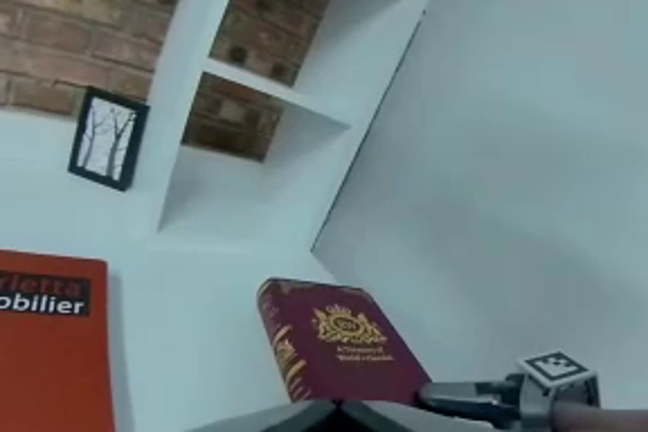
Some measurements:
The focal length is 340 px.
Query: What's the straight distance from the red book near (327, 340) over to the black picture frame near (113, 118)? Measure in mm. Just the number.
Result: 484
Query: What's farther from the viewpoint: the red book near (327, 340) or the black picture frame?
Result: black picture frame
